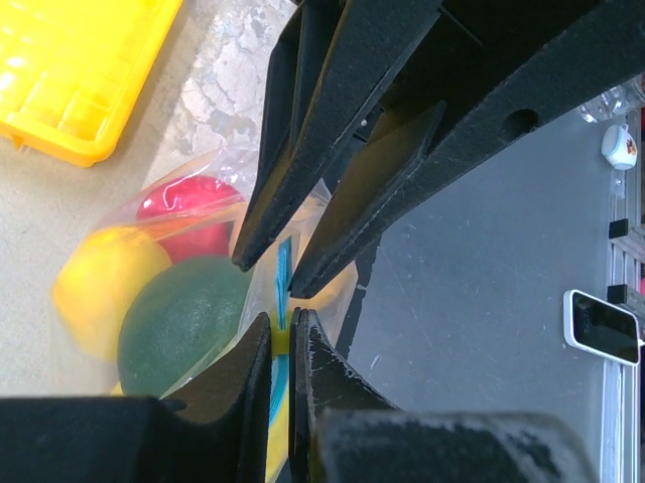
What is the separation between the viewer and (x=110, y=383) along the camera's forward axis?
315 mm

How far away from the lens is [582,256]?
64.3 centimetres

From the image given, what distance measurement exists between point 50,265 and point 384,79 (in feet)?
1.03

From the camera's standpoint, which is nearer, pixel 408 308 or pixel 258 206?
pixel 258 206

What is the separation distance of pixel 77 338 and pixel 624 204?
82.3 centimetres

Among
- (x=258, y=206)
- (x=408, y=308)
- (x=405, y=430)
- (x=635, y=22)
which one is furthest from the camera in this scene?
(x=408, y=308)

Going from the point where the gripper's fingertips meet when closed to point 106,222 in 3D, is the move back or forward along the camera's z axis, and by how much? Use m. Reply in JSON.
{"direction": "forward", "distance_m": 0.193}

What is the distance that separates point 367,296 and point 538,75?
360 millimetres

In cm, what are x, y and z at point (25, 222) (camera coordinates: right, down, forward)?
(-22.2, -1.4, 31.6)

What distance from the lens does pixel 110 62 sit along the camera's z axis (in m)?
0.37

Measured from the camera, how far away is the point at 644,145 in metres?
2.26

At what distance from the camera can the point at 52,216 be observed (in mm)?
326

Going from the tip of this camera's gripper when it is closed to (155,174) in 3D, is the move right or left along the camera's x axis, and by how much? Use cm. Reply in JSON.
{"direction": "left", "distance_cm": 13.3}

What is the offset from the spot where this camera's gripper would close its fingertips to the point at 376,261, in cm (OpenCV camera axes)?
(6.8, -0.5, 30.9)

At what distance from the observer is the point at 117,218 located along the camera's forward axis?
13.52 inches

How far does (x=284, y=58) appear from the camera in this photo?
0.471ft

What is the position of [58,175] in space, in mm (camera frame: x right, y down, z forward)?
(-208, -52, 335)

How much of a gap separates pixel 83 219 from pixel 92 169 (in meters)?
0.04

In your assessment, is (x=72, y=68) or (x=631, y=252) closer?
(x=72, y=68)

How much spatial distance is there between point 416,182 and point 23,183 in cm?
32.9

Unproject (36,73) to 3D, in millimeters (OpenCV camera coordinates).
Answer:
(-232, -136, 343)

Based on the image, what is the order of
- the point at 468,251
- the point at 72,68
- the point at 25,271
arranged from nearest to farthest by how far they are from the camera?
the point at 25,271
the point at 72,68
the point at 468,251

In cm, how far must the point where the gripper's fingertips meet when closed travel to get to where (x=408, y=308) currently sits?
33.6

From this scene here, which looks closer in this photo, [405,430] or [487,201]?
[405,430]

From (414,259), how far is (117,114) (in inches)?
12.79

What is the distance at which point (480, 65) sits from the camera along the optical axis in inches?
4.06

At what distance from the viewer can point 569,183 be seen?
670 mm
